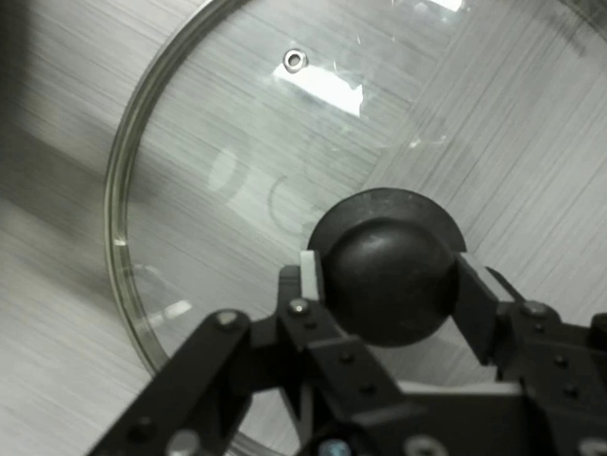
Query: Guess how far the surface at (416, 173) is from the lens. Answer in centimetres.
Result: Roughly 20.3 centimetres.
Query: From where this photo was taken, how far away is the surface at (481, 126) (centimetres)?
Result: The depth is 19.6 centimetres.
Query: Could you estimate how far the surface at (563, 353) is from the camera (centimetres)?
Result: 10.0 centimetres.
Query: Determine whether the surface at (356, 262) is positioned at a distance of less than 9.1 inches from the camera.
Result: yes
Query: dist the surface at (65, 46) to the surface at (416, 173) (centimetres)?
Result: About 16.8 centimetres, straight-line.
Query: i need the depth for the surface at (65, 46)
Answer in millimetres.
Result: 210 millimetres.
